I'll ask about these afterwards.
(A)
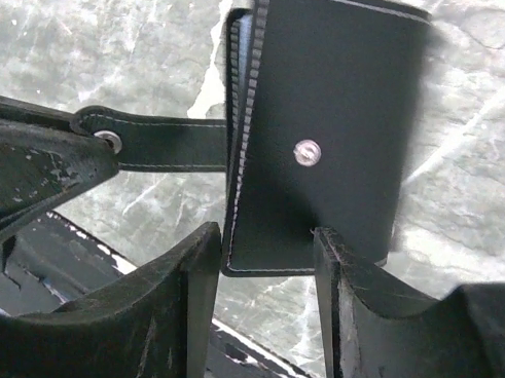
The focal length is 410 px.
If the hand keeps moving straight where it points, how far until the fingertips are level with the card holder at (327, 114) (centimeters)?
2.6
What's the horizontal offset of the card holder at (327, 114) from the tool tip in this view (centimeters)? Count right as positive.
+1.8
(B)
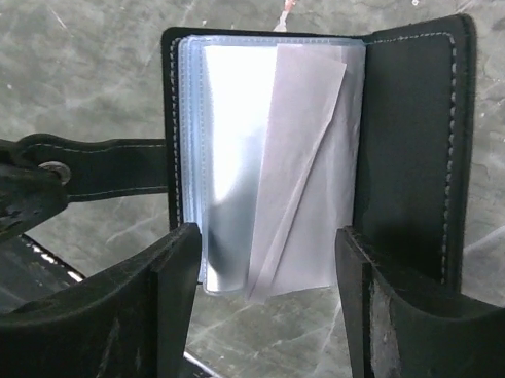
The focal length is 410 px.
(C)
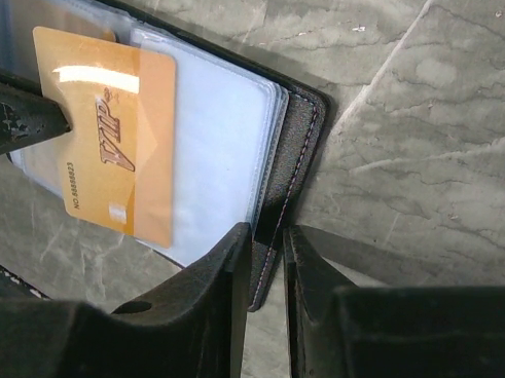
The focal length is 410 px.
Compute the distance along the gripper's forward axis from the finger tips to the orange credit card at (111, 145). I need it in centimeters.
3.0
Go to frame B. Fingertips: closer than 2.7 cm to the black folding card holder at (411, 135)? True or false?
False.
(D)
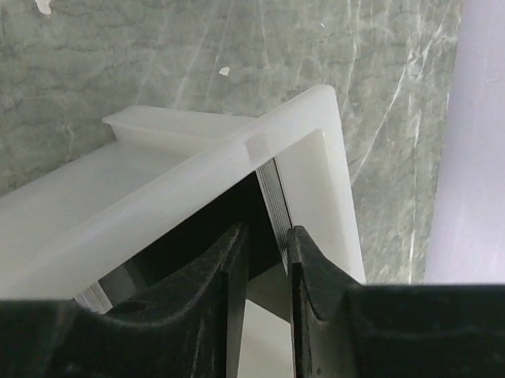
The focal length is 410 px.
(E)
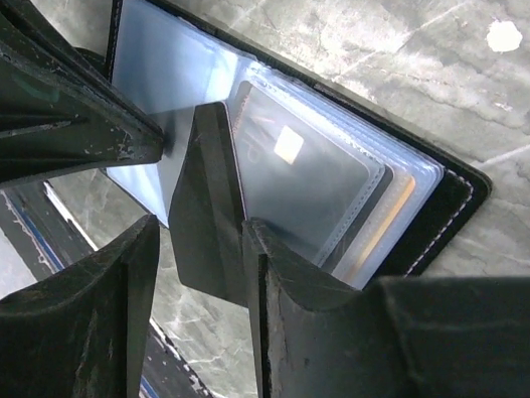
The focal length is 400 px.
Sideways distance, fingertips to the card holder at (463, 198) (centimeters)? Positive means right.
+7.0
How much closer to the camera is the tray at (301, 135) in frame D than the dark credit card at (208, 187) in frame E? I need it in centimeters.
4.6
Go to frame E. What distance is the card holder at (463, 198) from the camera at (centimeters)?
10.7
